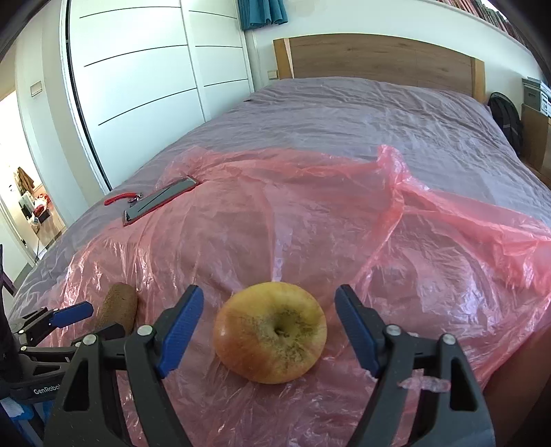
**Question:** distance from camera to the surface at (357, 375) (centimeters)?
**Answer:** 10.2 centimeters

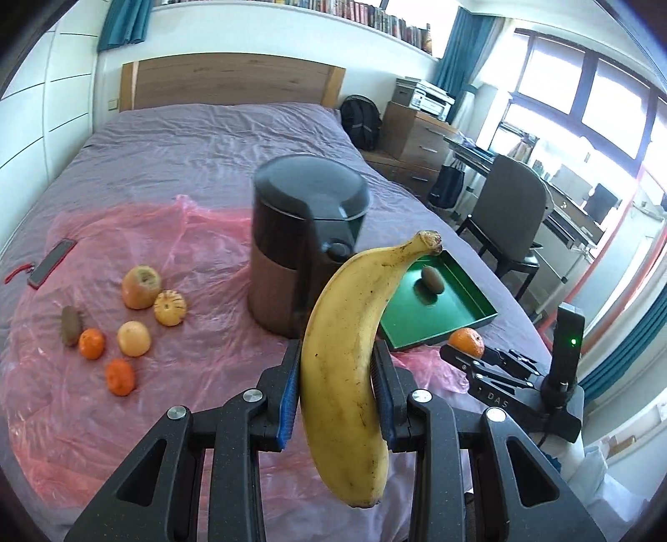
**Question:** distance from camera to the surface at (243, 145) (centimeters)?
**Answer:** 88.8 centimeters

